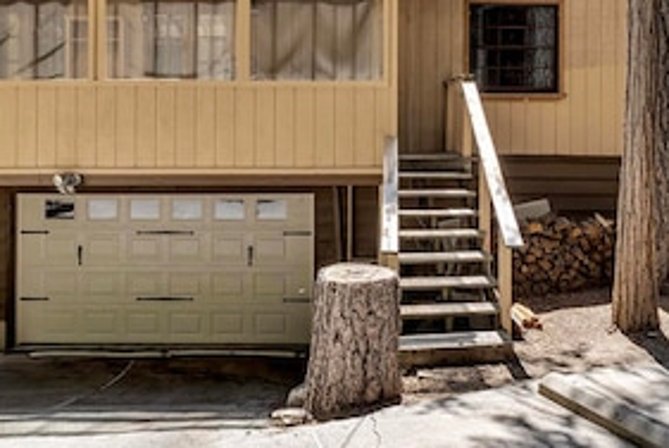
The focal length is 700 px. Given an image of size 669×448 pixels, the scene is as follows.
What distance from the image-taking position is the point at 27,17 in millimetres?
6343

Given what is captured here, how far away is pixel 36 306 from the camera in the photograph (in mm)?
7870

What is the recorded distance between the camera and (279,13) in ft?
20.9

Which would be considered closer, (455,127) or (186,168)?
(186,168)

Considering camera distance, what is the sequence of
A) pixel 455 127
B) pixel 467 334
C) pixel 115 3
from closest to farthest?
pixel 467 334
pixel 115 3
pixel 455 127

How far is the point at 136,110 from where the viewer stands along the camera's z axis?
6.40 meters

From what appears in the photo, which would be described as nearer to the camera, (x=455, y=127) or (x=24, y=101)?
(x=24, y=101)

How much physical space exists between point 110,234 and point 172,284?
2.86 ft

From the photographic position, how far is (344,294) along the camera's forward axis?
4.36 meters

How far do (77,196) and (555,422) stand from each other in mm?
5576

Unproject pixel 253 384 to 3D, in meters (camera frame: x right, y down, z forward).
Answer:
(-0.76, 1.46, 6.81)

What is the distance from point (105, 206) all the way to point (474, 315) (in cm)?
429

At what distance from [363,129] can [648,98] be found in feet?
8.04

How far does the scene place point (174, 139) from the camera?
6.45 metres

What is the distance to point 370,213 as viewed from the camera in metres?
7.90

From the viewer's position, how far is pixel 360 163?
257 inches

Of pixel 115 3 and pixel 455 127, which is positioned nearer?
pixel 115 3

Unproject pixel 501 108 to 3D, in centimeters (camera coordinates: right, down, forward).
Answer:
(192, -136, 801)

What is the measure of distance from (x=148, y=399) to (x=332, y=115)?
2.96 m

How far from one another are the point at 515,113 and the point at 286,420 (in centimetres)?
486

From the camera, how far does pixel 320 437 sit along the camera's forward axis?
4.08 meters

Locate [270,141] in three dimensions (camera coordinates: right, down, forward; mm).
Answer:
(-607, -789, 6491)

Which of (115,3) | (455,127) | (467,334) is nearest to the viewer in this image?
(467,334)
